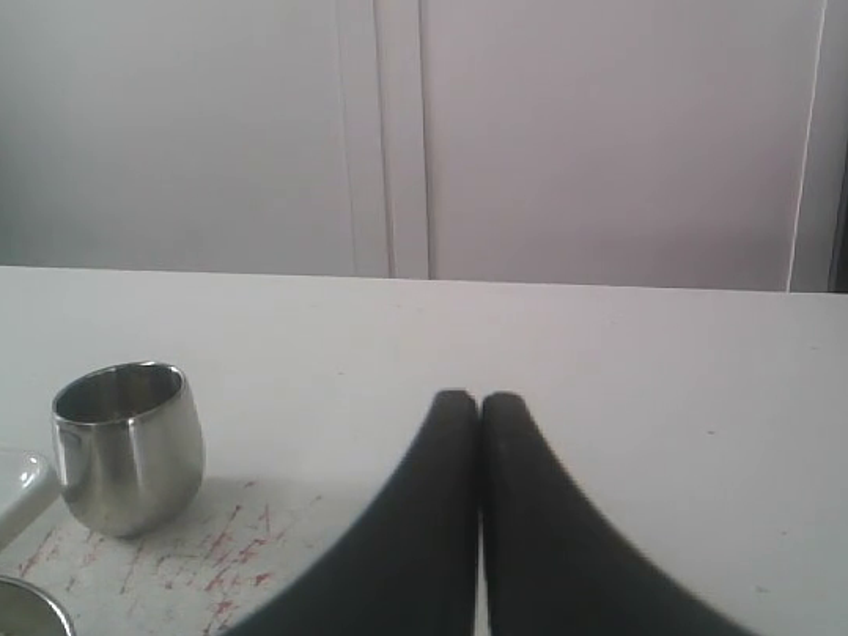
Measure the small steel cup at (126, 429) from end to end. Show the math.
Physical size ≈ 9.7 cm
Edge pixels: (116, 366), (142, 532)
Size in the image = sqrt((142 - 116)^2 + (532 - 366)^2) = 168 px
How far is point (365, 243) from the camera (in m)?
1.23
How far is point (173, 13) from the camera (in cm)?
116.1
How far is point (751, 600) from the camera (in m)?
0.40
